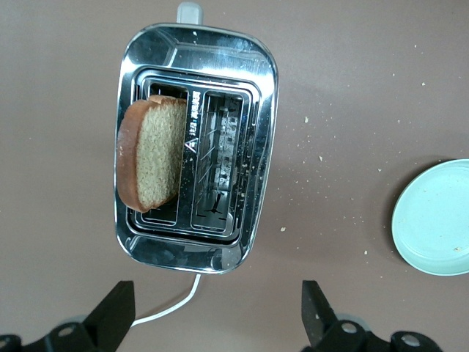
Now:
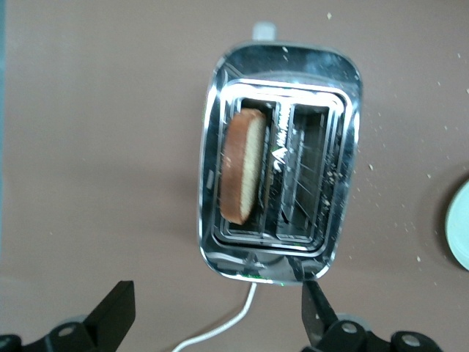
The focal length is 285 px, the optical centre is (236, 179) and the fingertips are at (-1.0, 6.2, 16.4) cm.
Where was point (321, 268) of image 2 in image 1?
[239, 257]
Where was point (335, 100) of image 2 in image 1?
[249, 89]
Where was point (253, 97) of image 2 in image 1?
[163, 83]
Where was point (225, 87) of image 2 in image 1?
[133, 72]
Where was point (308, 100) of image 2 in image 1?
[220, 87]
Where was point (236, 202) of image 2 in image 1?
[131, 190]
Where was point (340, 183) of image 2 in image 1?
[253, 175]
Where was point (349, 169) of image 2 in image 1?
[261, 161]
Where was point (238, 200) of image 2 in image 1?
[133, 189]
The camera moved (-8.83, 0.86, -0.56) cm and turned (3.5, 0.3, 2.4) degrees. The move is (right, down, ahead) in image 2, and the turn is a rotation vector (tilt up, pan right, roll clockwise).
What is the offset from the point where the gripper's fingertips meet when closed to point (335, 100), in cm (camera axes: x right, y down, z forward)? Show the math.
Same point in image 1: (249, 89)
Lens distortion: small
With the camera's turn undone = (249, 89) rotated by (-3.5, -0.3, -2.4) degrees = (244, 107)
Shift in x = 244 - 335 = -91 px
Pixels from centre = 244 - 236 = 8 px
Depth = (focal length * move right - pixels from centre * move ahead) / shift = (285 * (-8.83) - 8 * (-0.56)) / (-91) = (-2516.55 - (-4.48)) / (-91) = -2512.07 / (-91) = 27.6 cm
Right of the camera = (x - centre x) * depth / focal length = (335 - 236) * 27.6 / 285 = 9.6 cm
Down from the camera = (y - centre y) * depth / focal length = (100 - 179) * 27.6 / 285 = -7.7 cm
From the fingertips = (right, down, depth) - fingertips = (9.6, -7.7, 27.6) - (-1.0, 6.2, 16.4) = (10.6, -13.9, 11.2) cm
Would the fingertips close on that exact spot? no
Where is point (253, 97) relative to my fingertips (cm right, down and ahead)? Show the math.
Same point in image 1: (163, 83)
Lens distortion: small
With the camera's turn undone = (163, 83) rotated by (-3.5, -0.3, -2.4) degrees = (159, 105)
Shift in x = 159 - 253 = -94 px
Pixels from centre = 159 - 236 = -77 px
Depth = (focal length * move right - pixels from centre * move ahead) / shift = (285 * (-8.83) - (-77) * (-0.56)) / (-94) = (-2516.55 - 43.12) / (-94) = -2559.67 / (-94) = 27.2 cm
Right of the camera = (x - centre x) * depth / focal length = (253 - 236) * 27.2 / 285 = 1.6 cm
Down from the camera = (y - centre y) * depth / focal length = (97 - 179) * 27.2 / 285 = -7.8 cm
From the fingertips = (right, down, depth) - fingertips = (1.6, -7.8, 27.2) - (-1.0, 6.2, 16.4) = (2.6, -14.0, 10.8) cm
Would the fingertips close on that exact spot? no
